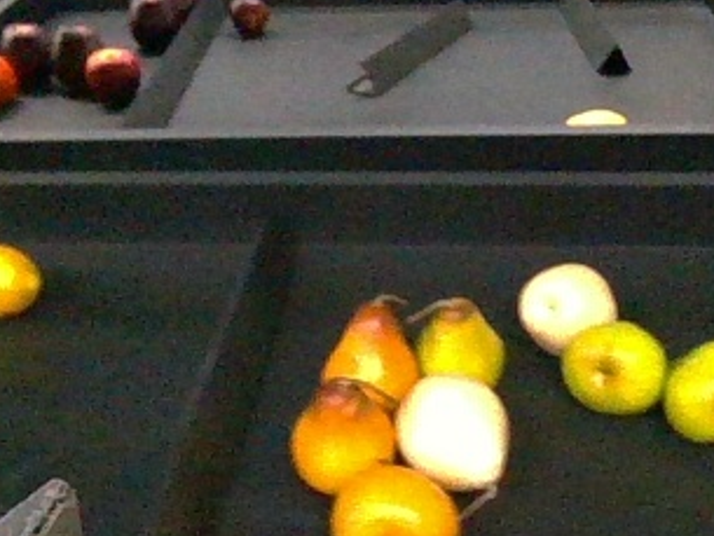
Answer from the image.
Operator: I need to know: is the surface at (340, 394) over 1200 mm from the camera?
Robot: no
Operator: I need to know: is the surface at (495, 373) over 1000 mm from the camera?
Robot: no
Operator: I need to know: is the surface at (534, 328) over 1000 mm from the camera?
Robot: no
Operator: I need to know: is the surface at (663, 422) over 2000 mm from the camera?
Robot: no
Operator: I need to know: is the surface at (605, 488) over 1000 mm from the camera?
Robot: no
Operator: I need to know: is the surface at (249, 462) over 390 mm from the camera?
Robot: yes
